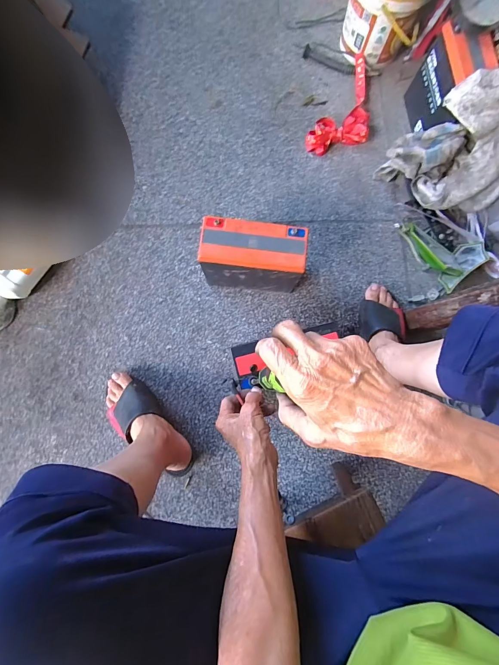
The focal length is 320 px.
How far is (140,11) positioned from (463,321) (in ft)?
3.496

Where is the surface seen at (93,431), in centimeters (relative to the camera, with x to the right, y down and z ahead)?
(-32.3, 20.5, 66.0)

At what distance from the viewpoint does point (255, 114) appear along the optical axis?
0.777 m

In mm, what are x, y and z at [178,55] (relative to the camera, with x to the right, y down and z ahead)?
(-176, -687, 791)

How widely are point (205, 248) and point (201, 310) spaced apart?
0.618ft

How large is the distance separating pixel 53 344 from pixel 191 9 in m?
0.929

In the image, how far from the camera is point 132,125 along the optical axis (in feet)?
2.469

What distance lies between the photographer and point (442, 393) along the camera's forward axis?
0.419 metres

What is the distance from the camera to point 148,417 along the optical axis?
57.8cm

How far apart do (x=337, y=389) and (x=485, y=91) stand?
0.683 meters

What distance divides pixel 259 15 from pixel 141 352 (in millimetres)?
919

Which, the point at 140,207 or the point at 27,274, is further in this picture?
the point at 140,207

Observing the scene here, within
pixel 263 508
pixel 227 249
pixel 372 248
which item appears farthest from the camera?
pixel 372 248

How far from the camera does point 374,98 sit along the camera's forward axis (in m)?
0.801

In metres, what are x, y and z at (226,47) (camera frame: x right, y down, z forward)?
(-0.059, -0.716, 0.800)

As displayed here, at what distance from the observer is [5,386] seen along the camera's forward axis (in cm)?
66.3

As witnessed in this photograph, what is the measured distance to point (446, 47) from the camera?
63.4cm

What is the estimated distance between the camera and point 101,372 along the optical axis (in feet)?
2.203

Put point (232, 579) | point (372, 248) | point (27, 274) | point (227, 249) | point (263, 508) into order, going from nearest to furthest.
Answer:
point (232, 579) < point (263, 508) < point (227, 249) < point (27, 274) < point (372, 248)

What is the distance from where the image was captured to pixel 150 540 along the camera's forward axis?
11.17 inches

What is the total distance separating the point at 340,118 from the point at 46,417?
0.957m
